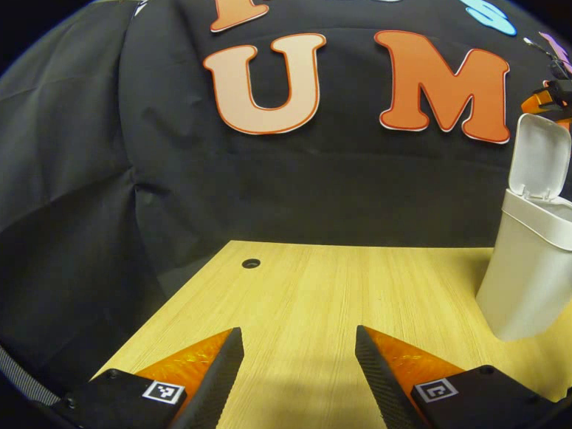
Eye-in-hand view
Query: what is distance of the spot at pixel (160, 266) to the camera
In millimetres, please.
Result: 645 millimetres
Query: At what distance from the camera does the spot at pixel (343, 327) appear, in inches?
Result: 15.6 inches
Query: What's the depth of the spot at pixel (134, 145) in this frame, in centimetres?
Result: 53.3 centimetres
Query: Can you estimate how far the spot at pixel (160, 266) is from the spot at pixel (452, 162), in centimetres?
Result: 88.3 centimetres
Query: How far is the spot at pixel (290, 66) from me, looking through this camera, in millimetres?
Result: 451 millimetres
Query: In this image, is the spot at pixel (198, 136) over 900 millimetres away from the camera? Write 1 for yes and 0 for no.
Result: 0
